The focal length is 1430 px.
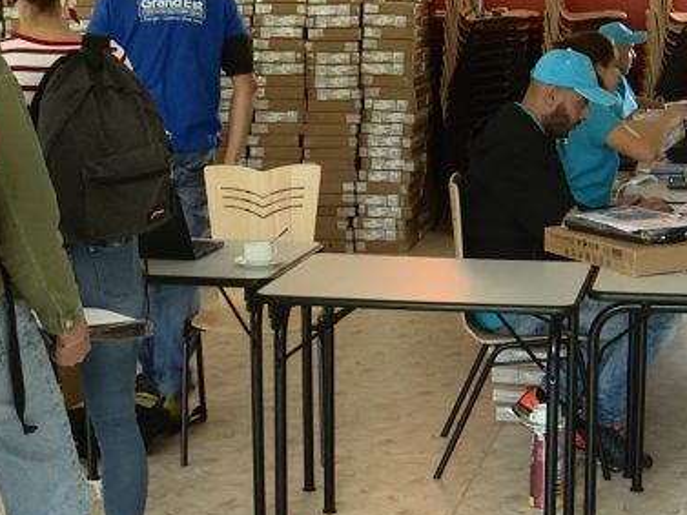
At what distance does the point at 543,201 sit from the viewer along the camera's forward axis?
380cm

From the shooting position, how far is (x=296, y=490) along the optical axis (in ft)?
13.4

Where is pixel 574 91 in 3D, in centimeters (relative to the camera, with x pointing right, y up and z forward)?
(63, 45, 384)

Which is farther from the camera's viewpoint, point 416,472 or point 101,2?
point 101,2

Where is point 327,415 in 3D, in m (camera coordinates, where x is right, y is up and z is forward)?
(-0.04, -0.42, 3.82)

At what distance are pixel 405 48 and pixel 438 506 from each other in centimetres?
439

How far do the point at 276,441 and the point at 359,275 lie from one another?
442mm

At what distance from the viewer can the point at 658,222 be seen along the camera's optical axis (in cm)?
343

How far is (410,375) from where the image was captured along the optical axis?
525 cm

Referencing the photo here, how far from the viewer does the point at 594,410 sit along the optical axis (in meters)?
3.26

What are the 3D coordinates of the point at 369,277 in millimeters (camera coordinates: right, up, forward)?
(63, -48, 3469)

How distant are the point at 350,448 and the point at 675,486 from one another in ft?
3.30

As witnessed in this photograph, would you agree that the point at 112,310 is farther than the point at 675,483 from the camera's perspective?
No

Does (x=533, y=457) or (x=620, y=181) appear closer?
(x=533, y=457)

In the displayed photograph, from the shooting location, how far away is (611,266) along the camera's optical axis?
11.1 feet

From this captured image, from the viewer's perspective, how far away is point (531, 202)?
3.79 metres

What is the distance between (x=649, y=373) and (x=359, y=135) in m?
3.20

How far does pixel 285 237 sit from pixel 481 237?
95 centimetres

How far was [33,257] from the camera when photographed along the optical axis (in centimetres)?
232

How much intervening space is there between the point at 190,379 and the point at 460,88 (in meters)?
3.75

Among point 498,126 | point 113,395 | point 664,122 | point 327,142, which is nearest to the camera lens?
point 113,395

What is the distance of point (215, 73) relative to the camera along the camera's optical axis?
515cm

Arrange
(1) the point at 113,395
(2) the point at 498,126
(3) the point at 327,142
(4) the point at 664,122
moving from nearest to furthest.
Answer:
(1) the point at 113,395 → (2) the point at 498,126 → (4) the point at 664,122 → (3) the point at 327,142
